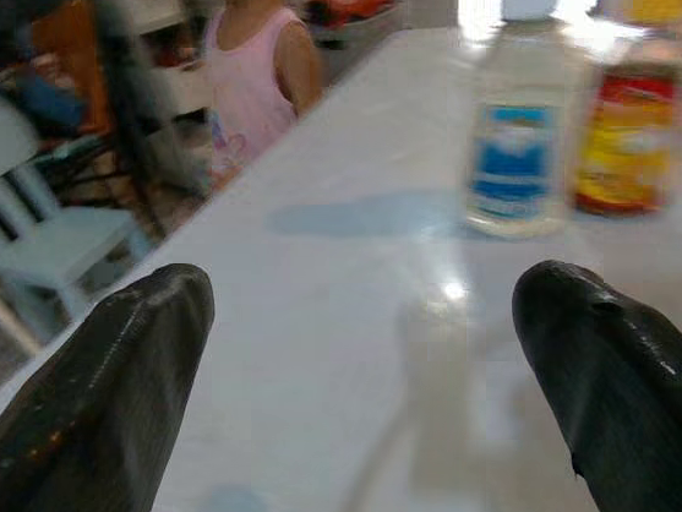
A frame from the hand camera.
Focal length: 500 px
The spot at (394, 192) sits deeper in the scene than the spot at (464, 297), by 4.0 inches.
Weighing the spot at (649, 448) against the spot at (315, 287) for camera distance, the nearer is the spot at (649, 448).
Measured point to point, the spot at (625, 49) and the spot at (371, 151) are 8.5 inches apart.
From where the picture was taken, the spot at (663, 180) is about 11.1 inches away.
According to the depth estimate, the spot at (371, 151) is 17.2 inches from the camera.
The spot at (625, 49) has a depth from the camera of 10.1 inches.
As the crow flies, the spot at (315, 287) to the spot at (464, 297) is 3.3 inches.
